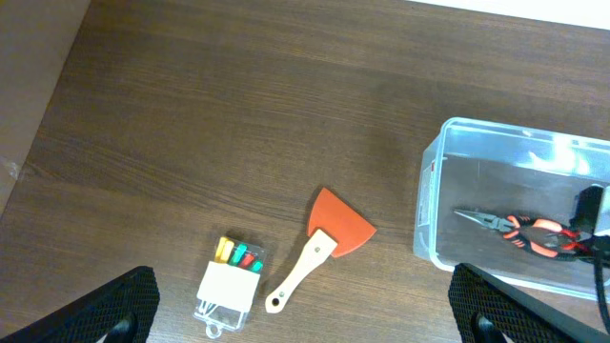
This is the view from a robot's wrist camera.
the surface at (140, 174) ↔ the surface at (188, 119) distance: 4.4 in.
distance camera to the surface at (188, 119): 19.5 in.
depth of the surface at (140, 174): 18.6 in.
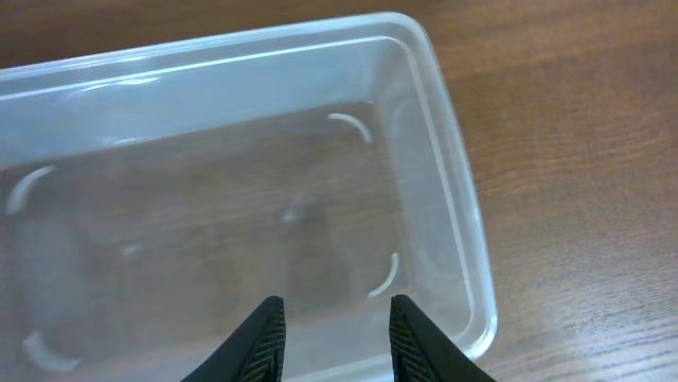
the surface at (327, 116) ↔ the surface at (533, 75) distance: 7.4 in.
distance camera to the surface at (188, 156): 10.8 in.
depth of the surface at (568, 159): 11.7 in.
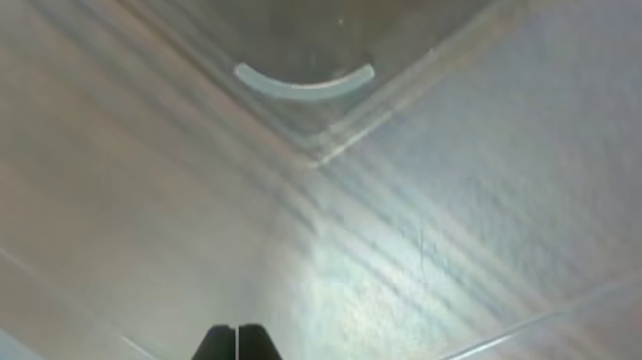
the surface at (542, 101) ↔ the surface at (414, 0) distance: 1.8 in.
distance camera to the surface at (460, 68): 5.9 in.
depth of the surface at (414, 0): 5.6 in.
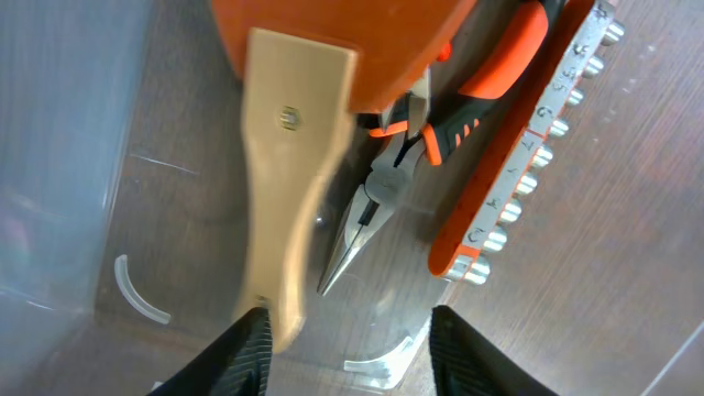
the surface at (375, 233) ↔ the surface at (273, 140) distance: 2.8 in.
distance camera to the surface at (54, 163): 5.7 in.
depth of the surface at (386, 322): 7.3 in.
